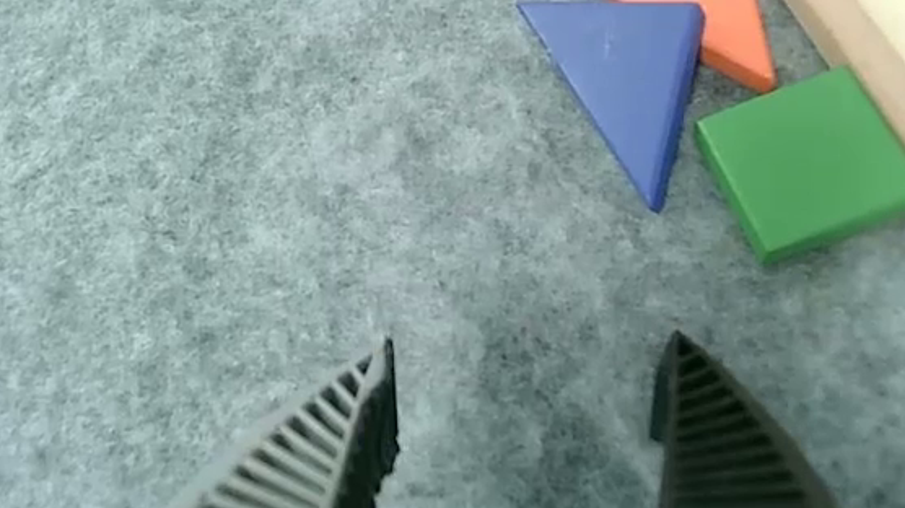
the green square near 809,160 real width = 4 centimeters
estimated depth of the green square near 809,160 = 16 centimeters
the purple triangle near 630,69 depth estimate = 17 centimeters
